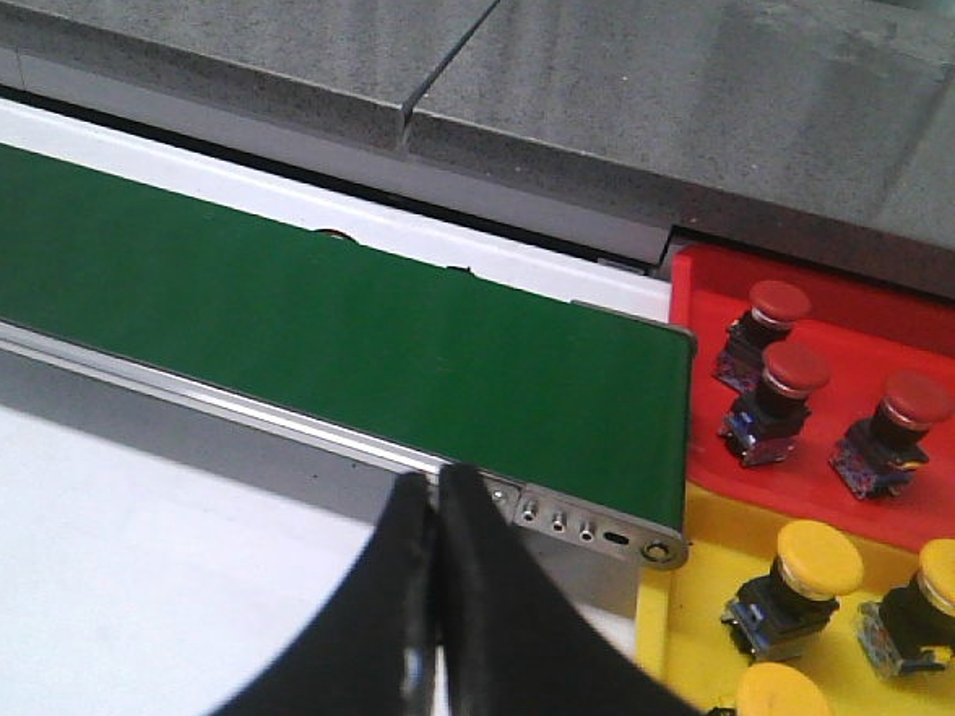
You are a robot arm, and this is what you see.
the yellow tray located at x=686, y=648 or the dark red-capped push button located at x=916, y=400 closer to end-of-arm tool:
yellow tray
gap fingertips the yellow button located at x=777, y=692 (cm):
26.2
